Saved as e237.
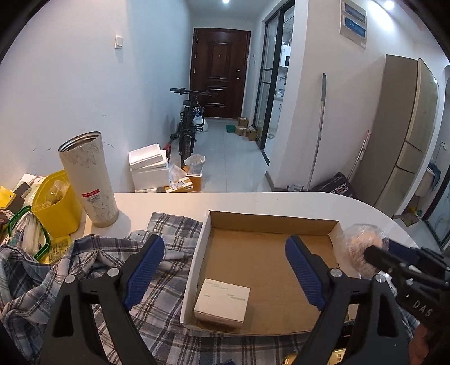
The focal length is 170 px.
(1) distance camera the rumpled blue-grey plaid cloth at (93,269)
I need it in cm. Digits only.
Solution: 17.5
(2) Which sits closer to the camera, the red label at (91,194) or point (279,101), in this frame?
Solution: red label at (91,194)
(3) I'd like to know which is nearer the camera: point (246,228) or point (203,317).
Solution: point (203,317)
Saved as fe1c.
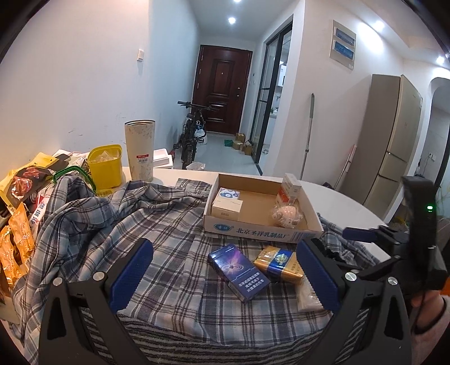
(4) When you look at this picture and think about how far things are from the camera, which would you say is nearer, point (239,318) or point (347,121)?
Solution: point (239,318)
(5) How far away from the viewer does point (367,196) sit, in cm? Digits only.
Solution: 133.2
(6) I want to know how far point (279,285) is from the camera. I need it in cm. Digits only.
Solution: 24.5
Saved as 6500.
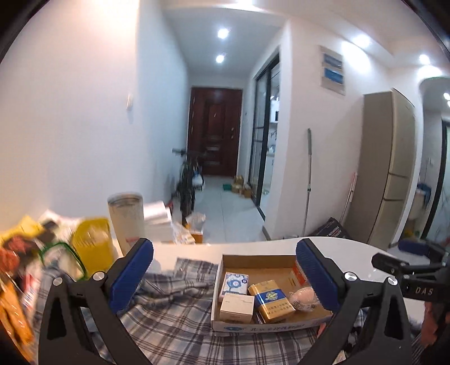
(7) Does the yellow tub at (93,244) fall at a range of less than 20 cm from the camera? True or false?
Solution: False.
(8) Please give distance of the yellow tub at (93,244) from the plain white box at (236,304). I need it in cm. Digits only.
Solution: 31.7
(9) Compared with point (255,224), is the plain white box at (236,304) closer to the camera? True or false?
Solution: True.
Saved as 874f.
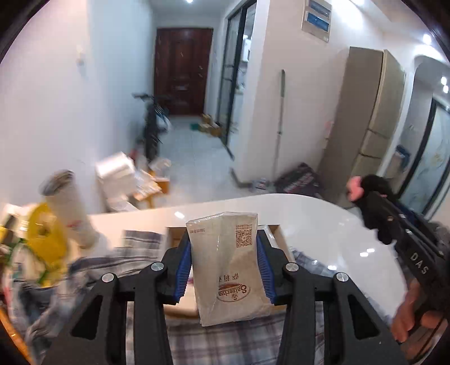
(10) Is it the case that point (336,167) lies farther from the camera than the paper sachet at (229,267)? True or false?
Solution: True.
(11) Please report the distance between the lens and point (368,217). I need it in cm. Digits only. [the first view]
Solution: 36.3
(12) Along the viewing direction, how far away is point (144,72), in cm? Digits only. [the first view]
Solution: 112.9
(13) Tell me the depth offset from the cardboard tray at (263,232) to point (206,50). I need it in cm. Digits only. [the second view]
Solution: 271.1
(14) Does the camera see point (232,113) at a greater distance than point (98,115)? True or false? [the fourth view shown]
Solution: True.
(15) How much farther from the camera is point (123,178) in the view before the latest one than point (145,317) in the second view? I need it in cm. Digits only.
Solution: 92.1
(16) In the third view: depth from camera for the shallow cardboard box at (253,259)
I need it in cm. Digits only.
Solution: 37.8
